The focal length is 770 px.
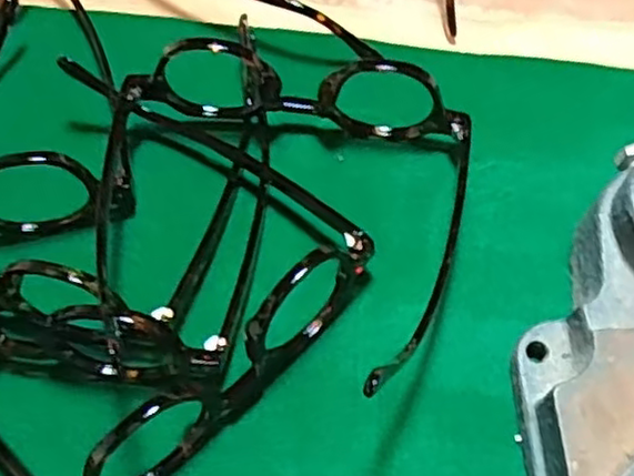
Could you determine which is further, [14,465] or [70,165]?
[70,165]

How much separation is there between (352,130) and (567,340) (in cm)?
12.1

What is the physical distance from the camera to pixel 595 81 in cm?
33.3

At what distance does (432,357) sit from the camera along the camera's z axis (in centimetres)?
27.4

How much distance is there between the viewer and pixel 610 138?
31.7 centimetres

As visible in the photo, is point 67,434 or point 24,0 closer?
point 67,434

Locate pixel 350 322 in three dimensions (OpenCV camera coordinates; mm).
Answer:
(12, 31, 282)

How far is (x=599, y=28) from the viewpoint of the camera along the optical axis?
35.1 centimetres

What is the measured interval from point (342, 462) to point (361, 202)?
102 mm

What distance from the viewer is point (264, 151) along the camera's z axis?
0.316 m

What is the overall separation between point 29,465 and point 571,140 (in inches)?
9.48

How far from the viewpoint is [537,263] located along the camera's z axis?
0.292 m

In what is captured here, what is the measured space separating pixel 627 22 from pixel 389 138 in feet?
0.429

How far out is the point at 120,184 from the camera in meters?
0.299

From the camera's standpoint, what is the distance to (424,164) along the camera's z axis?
1.027ft

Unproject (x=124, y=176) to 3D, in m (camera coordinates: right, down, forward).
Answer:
(-0.075, -0.024, 0.302)

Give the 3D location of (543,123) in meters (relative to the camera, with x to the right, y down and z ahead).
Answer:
(0.096, -0.048, 0.323)

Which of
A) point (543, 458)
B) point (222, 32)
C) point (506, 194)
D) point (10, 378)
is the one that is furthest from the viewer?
point (222, 32)

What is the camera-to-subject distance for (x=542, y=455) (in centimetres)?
24.7

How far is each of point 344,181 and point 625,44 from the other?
0.147m

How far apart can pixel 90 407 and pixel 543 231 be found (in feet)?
0.598

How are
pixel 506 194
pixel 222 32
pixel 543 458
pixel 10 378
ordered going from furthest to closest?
pixel 222 32, pixel 506 194, pixel 10 378, pixel 543 458

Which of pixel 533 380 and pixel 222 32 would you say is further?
pixel 222 32
